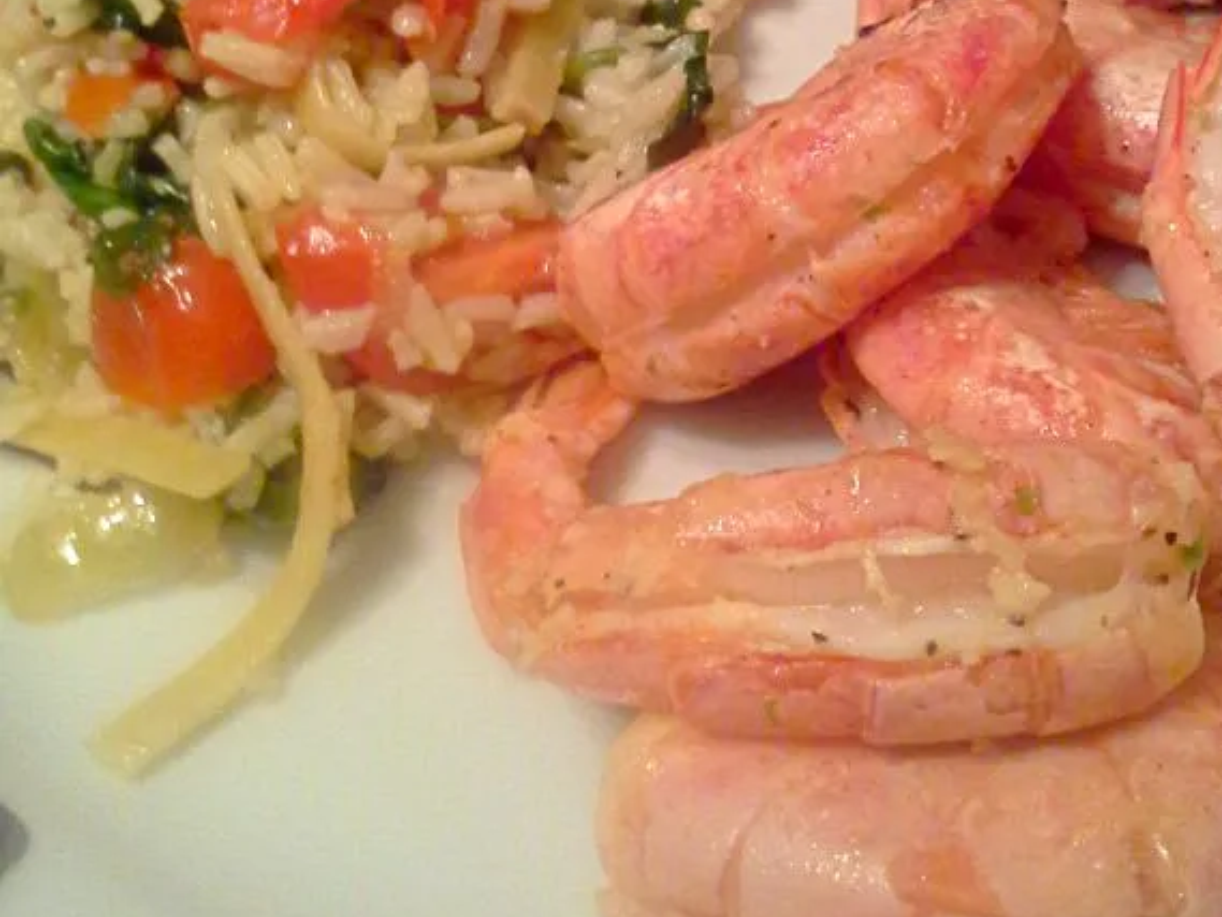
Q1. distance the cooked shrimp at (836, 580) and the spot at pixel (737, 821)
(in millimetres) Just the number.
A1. 28

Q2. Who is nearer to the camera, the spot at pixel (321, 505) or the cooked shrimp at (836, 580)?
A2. cooked shrimp at (836, 580)

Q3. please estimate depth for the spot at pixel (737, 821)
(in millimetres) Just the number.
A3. 287

